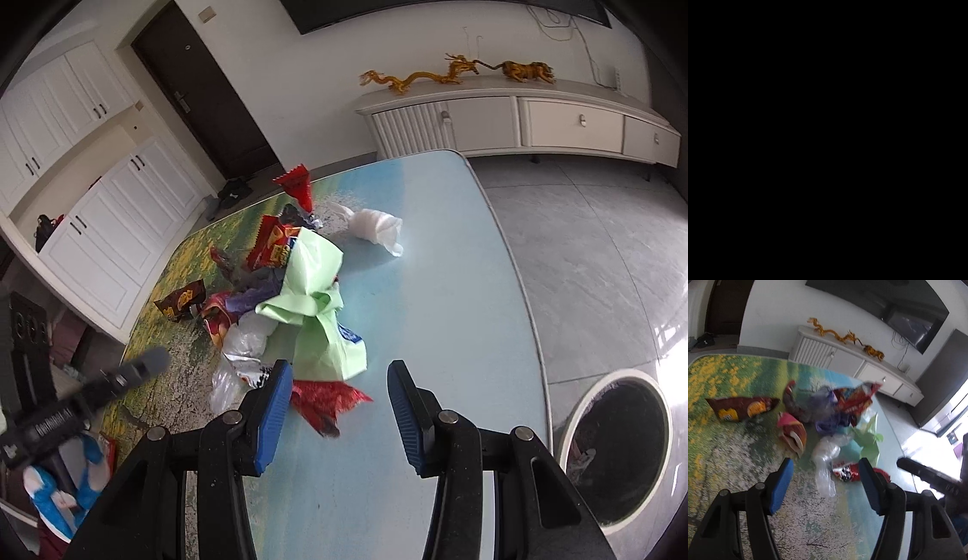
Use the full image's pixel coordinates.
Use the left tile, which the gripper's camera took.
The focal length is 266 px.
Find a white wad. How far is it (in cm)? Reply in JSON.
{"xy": [376, 226], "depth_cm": 22.3}
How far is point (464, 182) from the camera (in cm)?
25.2
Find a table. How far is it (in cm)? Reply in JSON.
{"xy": [451, 302], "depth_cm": 18.3}
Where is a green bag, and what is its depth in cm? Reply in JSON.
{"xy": [319, 302], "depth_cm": 17.1}
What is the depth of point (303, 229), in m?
0.174
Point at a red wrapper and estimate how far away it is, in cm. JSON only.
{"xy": [326, 400], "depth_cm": 15.4}
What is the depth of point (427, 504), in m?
0.113
